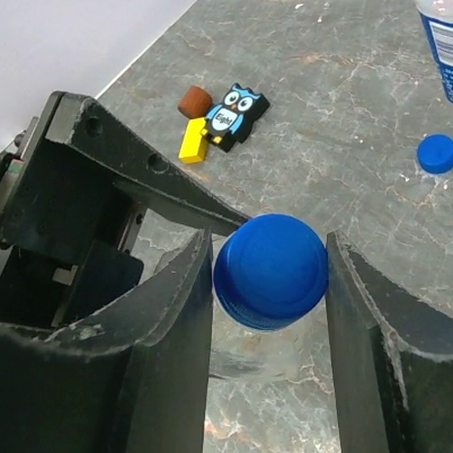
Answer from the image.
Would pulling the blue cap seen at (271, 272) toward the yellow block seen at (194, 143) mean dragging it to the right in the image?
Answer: no
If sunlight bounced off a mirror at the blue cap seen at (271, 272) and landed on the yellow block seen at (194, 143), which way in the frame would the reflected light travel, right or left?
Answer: left
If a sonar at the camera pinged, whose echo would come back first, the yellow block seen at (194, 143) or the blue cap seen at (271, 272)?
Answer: the blue cap
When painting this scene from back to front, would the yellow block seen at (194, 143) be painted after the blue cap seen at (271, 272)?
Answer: no
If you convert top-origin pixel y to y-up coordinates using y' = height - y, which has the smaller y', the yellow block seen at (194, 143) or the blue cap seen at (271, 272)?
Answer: the blue cap
